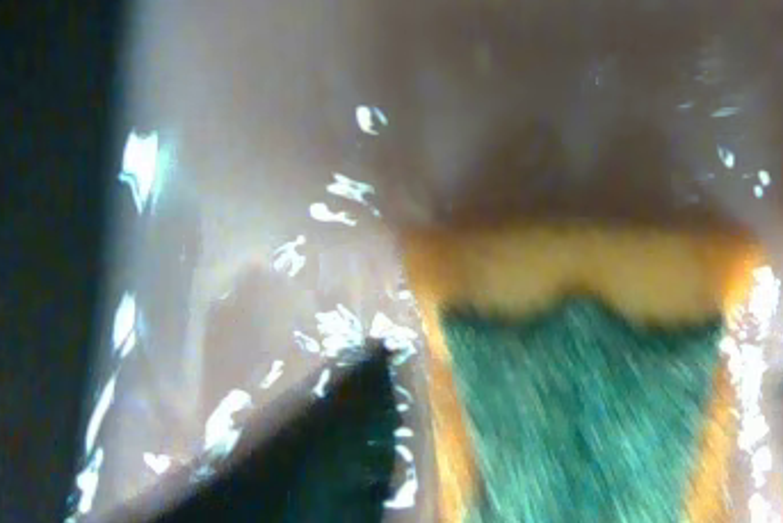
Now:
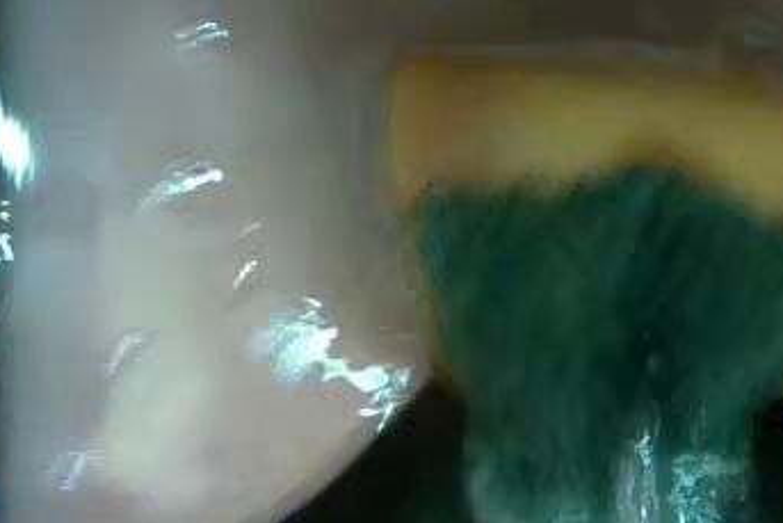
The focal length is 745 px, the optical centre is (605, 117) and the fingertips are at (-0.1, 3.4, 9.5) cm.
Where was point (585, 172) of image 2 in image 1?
[536, 301]
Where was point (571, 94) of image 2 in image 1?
[528, 251]
